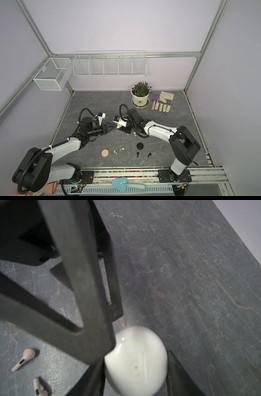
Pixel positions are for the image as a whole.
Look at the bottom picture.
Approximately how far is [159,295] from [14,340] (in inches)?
10.62

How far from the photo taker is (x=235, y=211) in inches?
15.47

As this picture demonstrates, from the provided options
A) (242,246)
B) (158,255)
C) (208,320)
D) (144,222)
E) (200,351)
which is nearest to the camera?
(200,351)

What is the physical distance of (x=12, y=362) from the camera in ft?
0.57

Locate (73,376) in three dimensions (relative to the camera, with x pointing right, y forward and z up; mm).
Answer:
(-89, 176, -114)

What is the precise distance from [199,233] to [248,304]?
0.24 m

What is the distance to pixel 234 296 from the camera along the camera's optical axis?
0.27m

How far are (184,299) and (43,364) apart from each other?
28.7cm

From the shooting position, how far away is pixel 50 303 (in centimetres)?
21.1

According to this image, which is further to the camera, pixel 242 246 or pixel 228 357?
pixel 242 246

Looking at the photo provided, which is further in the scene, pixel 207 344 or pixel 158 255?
pixel 158 255

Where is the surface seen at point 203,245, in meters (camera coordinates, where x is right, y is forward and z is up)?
(0.225, 0.329, 0.151)

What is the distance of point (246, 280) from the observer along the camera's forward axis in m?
0.30

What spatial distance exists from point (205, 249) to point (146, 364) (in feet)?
1.24

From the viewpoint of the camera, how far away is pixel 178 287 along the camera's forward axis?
0.855 feet

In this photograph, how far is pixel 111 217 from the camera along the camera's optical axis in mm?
322

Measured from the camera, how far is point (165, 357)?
8.5 centimetres
